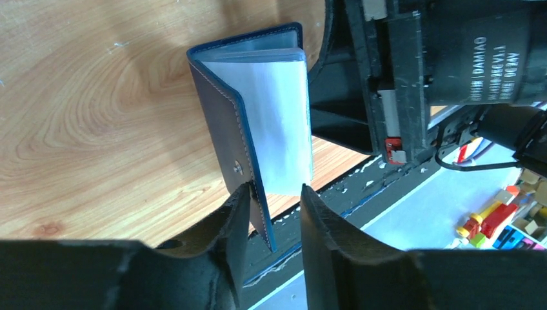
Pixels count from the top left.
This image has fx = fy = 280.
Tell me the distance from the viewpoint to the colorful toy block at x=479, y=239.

71.3 centimetres

